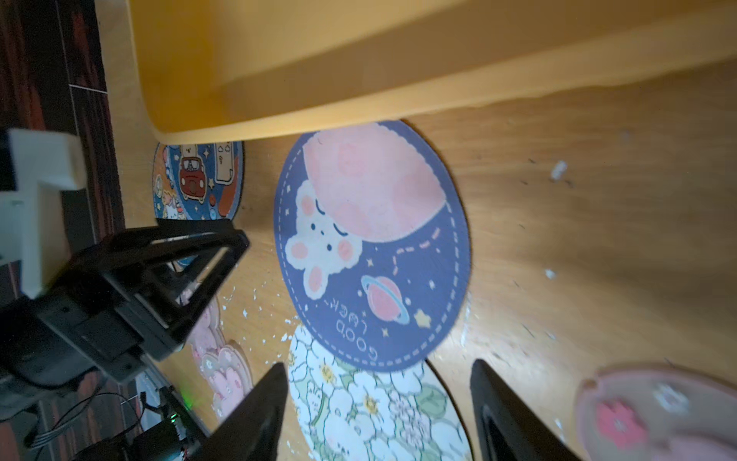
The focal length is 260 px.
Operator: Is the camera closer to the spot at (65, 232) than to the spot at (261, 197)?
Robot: no
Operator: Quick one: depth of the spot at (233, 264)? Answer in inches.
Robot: about 7.9 inches
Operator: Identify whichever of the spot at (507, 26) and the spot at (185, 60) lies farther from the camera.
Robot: the spot at (185, 60)
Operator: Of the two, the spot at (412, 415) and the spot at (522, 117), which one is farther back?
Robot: the spot at (412, 415)
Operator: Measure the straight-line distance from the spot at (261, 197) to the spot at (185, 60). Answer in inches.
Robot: about 4.8 inches
